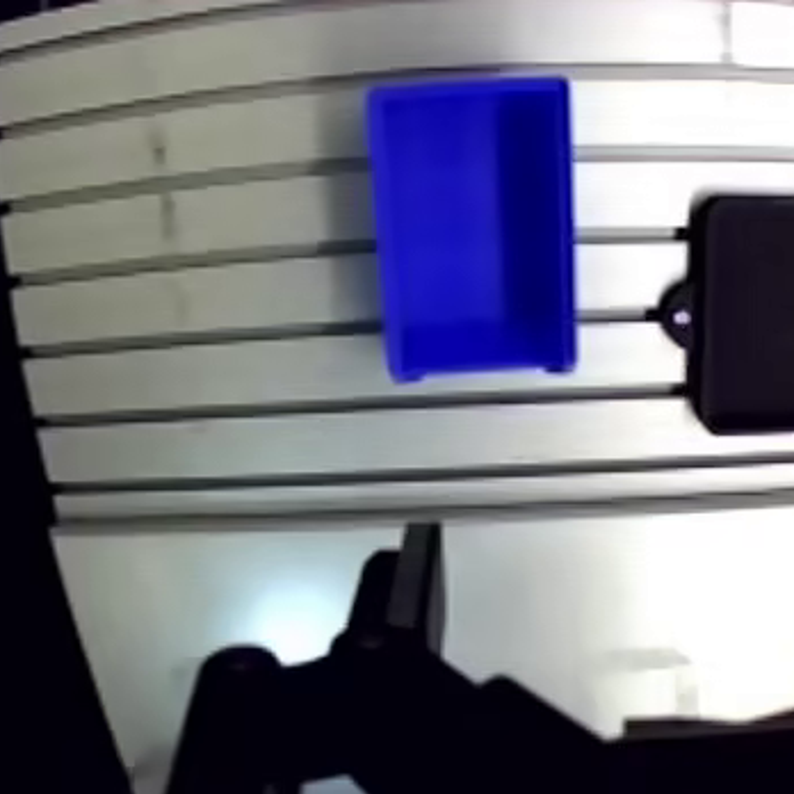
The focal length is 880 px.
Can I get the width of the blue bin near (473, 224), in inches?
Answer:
I'd estimate 4.0 in.
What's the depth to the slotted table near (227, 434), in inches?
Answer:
That's 21.7 in.
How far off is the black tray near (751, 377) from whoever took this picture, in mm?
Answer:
About 540 mm.
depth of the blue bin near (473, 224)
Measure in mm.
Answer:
Around 505 mm.
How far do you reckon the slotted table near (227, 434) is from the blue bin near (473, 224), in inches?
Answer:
Just about 8.2 in.
